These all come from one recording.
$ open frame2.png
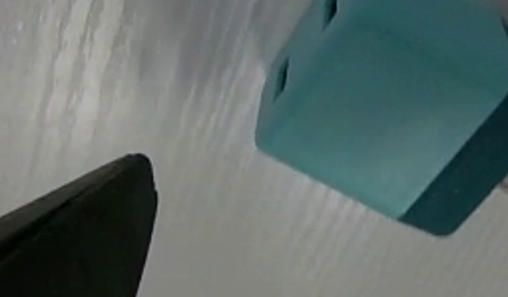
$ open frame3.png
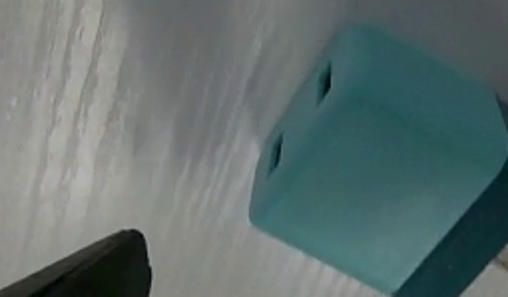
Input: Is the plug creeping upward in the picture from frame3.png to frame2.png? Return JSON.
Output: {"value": "yes"}
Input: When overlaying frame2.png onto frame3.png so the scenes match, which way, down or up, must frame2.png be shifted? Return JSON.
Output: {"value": "down"}
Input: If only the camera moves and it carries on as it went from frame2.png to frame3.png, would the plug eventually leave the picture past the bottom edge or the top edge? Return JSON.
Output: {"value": "the bottom edge"}
